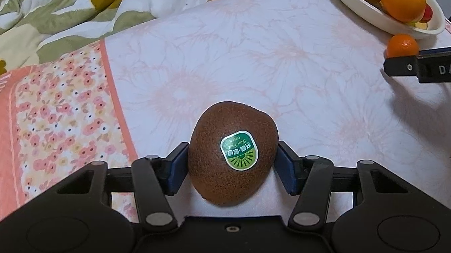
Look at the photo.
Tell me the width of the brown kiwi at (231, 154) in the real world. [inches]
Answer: 1.9 inches.
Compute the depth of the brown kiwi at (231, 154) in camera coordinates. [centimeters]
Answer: 12.6 centimeters.
